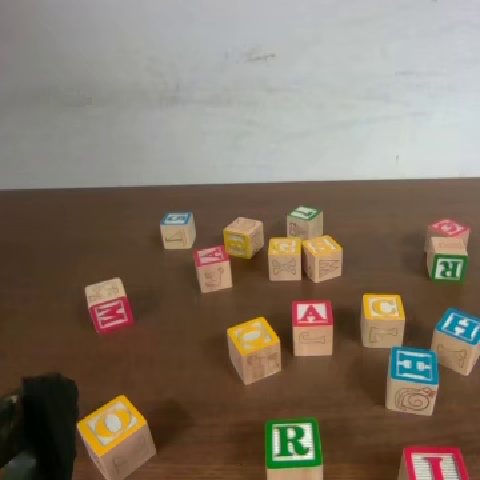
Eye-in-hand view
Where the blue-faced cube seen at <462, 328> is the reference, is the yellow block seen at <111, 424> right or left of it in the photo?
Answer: left
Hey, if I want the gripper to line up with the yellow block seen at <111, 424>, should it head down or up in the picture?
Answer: down
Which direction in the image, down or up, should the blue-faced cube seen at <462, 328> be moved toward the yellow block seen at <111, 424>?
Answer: down
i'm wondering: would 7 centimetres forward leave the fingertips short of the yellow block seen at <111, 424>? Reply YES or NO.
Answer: YES
